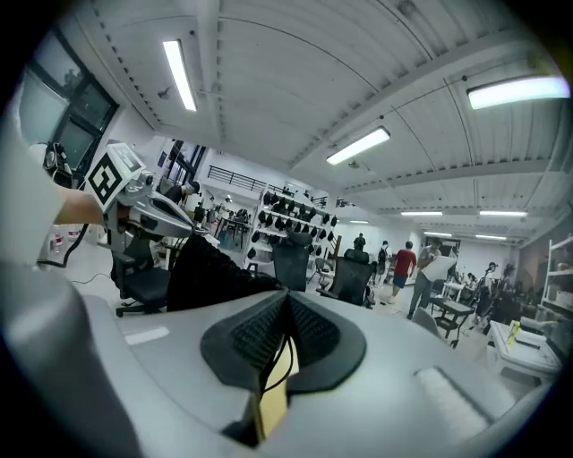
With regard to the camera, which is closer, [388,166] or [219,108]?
[219,108]

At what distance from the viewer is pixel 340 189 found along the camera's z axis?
13.013 ft

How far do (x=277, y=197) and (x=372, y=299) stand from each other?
245.3 centimetres

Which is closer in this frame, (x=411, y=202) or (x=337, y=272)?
(x=337, y=272)

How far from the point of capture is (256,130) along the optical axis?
2349 millimetres

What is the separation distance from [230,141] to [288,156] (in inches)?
60.56

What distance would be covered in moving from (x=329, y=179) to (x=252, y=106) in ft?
9.077

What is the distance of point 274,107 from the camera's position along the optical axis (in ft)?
5.543

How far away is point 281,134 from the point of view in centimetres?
235.0

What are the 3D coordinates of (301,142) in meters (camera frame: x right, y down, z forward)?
(0.235, -1.662, 2.467)

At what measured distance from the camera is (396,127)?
1340 millimetres

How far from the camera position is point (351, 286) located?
1594 millimetres

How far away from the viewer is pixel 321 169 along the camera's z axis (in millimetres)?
3343

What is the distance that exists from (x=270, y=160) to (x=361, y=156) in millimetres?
2195

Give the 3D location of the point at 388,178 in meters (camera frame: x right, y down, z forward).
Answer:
(2.305, -1.095, 2.662)

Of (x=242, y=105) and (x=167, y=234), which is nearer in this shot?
(x=167, y=234)

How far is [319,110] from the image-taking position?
156.4 centimetres

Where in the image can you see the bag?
(208, 269)
